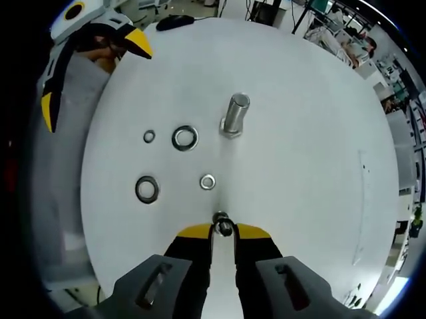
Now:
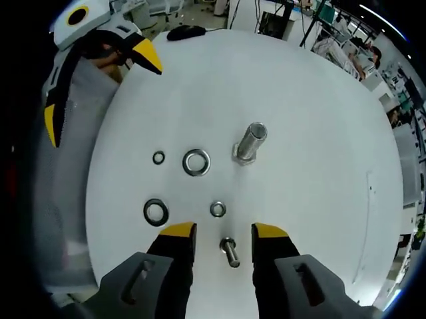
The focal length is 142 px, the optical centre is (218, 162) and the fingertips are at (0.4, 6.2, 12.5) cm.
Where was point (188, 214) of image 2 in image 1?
[178, 190]
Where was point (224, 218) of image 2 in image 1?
[214, 191]
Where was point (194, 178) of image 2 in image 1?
[183, 153]
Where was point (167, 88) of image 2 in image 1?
[157, 72]
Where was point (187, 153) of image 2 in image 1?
[176, 130]
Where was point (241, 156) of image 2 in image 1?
[228, 129]
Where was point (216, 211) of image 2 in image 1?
[205, 184]
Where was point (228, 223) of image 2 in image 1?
[218, 196]
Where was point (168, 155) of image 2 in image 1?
[157, 133]
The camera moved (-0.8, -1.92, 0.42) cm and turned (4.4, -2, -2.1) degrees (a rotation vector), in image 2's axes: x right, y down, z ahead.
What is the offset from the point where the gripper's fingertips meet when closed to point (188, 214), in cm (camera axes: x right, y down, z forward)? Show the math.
In image 1: (178, 190)
Lens distortion: too large to triangulate
Depth ≈ 15.9 cm
Right of the camera ≈ -3.6 cm
Down from the camera ≈ 6.3 cm
From the fingertips = (right, down, depth) − fingertips = (-3.6, 6.3, 15.9) − (0.4, 6.2, 12.5) = (-4.0, 0.1, 3.4) cm
Between the fingers? no
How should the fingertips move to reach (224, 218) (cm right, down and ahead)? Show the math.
In image 1: (214, 191)
Lens distortion: too large to triangulate
Depth ≈ 15.9 cm
Right of the camera ≈ 0.8 cm
Down from the camera ≈ 6.7 cm
From the fingertips = (right, down, depth) − fingertips = (0.8, 6.7, 15.9) − (0.4, 6.2, 12.5) = (0.4, 0.5, 3.4) cm
Between the fingers? no
